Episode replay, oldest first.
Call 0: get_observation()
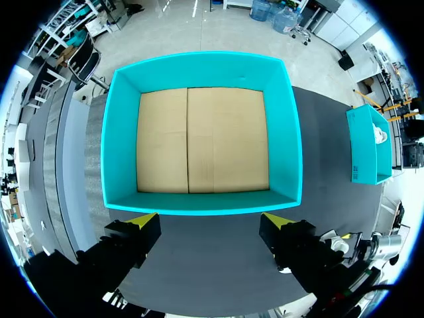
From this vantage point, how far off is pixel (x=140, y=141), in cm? Around 34.3 cm.
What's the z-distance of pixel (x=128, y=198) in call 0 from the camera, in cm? Around 26.9 cm.
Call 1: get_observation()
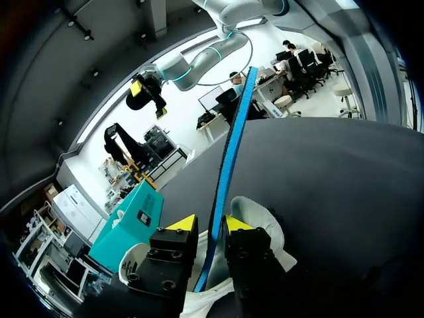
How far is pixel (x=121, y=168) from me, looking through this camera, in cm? Around 287.5 cm.
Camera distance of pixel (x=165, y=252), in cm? Around 6.6 cm.
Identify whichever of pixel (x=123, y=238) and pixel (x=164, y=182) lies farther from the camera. Pixel (x=164, y=182).
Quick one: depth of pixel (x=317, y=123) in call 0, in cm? Around 35.1 cm.
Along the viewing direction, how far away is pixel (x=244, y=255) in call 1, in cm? Around 6.3 cm.
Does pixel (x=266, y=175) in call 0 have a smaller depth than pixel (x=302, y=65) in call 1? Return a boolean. True
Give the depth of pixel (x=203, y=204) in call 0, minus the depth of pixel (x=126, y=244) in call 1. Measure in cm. -6.7 cm.
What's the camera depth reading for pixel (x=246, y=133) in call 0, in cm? Around 34.6 cm.
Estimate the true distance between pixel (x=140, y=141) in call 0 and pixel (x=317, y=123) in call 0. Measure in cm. Around 54.8 cm.
